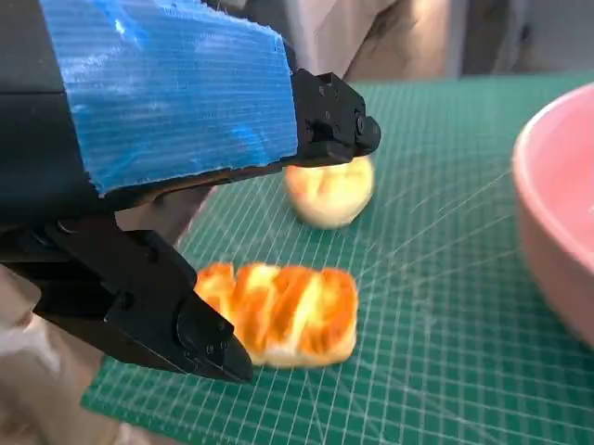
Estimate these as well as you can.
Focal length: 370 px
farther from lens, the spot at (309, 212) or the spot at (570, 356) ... The spot at (309, 212).
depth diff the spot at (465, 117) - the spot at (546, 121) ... 18.1 cm.
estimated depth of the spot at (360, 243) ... 28.4 cm.
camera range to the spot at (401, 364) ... 21.3 cm.
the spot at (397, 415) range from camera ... 19.5 cm.
